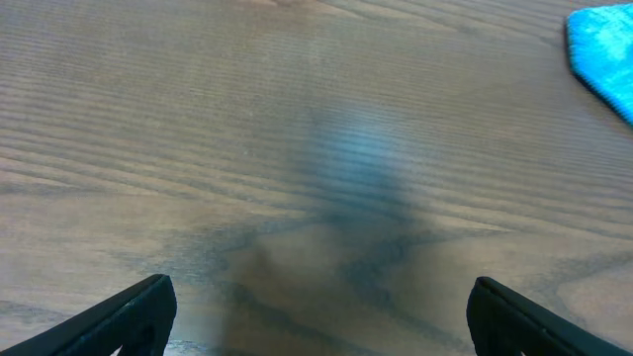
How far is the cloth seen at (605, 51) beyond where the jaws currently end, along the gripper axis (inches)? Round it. To be level with the cloth seen at (605, 51), the gripper must still advance 9 inches.
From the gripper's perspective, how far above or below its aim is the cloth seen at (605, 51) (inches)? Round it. In the gripper frame, the vertical correction needed to align with the cloth seen at (605, 51) is 2 inches up.
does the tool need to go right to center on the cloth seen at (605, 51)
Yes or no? yes
